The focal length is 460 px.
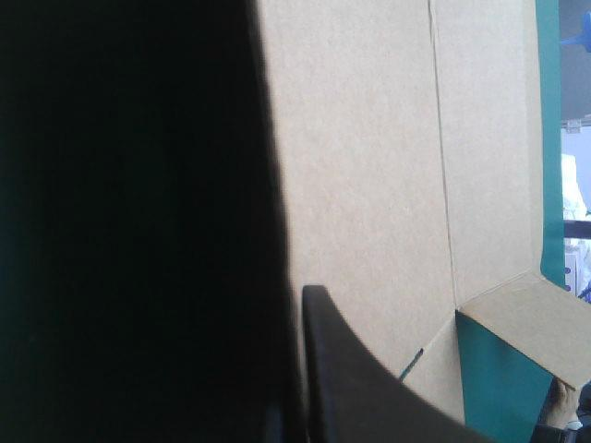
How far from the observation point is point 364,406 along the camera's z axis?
67 mm

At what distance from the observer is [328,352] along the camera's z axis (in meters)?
0.084

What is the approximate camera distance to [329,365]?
79mm

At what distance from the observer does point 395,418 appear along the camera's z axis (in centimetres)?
6.3

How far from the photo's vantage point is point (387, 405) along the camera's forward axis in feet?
0.219

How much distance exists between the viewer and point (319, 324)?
9.4 cm

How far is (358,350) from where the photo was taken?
0.085 m

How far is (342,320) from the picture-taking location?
97mm
